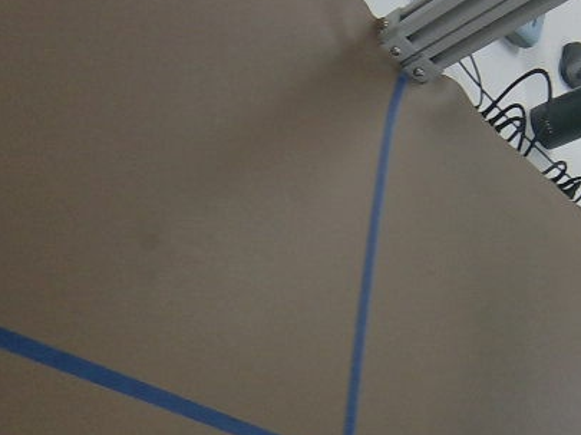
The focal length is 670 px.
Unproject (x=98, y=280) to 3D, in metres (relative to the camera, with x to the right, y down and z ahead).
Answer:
(-0.104, 0.034, 0.363)

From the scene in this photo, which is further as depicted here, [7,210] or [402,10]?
[402,10]

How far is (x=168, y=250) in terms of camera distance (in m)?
0.393

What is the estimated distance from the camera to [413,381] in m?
0.476

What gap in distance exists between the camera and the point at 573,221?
68.0cm

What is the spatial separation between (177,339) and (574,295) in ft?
1.411

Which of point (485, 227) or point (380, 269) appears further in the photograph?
point (485, 227)

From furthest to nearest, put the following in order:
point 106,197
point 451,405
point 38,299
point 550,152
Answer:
1. point 550,152
2. point 451,405
3. point 106,197
4. point 38,299

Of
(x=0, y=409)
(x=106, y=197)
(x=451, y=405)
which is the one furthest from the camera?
(x=451, y=405)

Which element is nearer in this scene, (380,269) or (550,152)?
(380,269)

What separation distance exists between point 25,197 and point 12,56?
0.080 m

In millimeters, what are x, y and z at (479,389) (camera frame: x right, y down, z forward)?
(151, 137, 515)

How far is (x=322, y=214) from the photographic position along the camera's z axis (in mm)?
474

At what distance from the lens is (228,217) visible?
1.398ft

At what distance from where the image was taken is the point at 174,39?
1.460ft

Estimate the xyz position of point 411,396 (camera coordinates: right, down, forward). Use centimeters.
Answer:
(8.7, 12.9, 46.9)

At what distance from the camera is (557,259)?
25.18 inches

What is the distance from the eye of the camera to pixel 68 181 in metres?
0.371

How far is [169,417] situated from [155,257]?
91 mm

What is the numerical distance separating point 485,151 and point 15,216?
42.7 cm

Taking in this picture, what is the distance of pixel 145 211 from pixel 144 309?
5.8 centimetres

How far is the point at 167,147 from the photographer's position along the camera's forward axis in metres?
0.416
